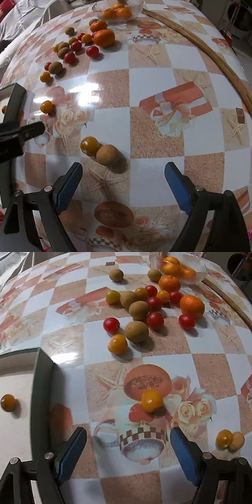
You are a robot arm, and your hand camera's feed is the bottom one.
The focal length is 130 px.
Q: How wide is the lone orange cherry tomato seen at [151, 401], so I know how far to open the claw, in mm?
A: 22 mm.
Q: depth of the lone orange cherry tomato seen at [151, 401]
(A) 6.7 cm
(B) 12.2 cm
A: (B)
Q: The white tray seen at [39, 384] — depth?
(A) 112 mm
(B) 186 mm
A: (A)
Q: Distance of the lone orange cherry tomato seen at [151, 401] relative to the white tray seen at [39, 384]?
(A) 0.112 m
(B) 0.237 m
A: (A)
